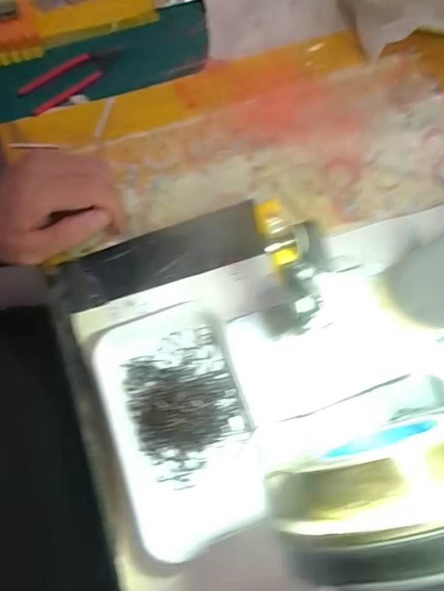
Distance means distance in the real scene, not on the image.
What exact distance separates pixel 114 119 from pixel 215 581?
40.8cm

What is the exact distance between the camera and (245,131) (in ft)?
1.390

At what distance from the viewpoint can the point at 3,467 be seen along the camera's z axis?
42.3cm

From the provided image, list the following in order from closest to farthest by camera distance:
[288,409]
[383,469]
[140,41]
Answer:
[383,469] → [288,409] → [140,41]

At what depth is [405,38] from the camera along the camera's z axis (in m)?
0.454

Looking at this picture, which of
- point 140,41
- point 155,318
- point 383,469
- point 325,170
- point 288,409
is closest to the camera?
point 383,469

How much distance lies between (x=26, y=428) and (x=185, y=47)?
1.410ft

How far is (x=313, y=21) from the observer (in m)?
0.468

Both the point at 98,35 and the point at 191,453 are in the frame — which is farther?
the point at 98,35

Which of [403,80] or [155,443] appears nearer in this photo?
[155,443]

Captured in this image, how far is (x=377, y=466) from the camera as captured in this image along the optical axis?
161 mm

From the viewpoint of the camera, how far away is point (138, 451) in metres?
0.329

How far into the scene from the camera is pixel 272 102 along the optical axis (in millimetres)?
436

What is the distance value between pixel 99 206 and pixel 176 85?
177 millimetres

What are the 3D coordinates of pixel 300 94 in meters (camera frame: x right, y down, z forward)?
(0.078, -0.203, 0.440)

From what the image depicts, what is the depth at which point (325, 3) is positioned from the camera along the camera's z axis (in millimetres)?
475

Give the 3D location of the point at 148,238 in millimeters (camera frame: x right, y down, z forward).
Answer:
(-67, -51, 389)

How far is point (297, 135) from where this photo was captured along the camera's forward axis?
425mm

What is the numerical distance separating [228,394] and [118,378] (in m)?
0.089

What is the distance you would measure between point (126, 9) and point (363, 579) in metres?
0.538

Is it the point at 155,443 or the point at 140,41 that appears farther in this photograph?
the point at 140,41

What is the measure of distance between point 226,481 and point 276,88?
1.225ft

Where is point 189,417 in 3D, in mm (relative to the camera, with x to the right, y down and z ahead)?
(-25, 90, 316)
